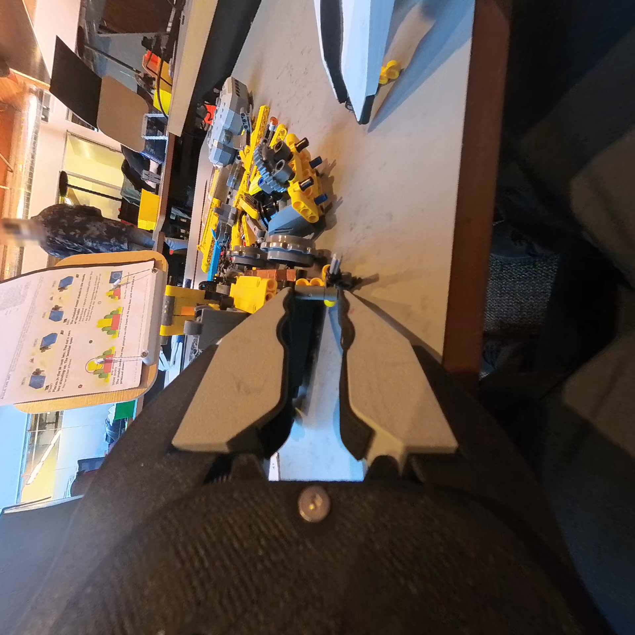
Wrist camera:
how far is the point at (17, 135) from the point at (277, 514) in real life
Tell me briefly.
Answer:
Somewhere around 786.4 cm.
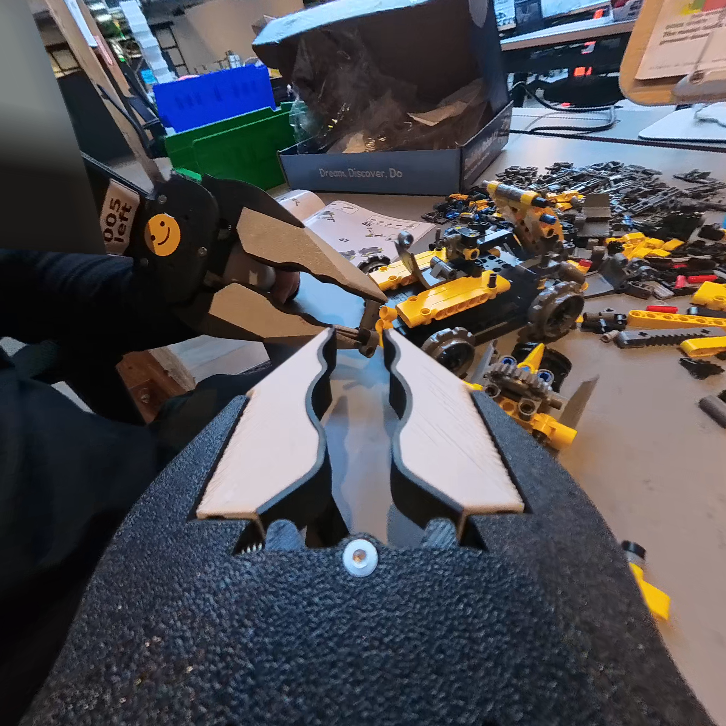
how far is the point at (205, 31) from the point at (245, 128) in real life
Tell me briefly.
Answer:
Somewhere around 692.9 cm.
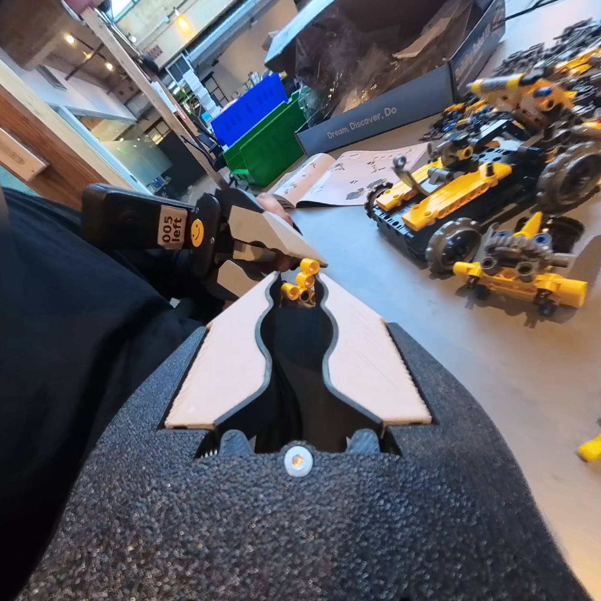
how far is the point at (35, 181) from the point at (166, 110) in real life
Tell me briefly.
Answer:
Somewhere around 476.0 cm.
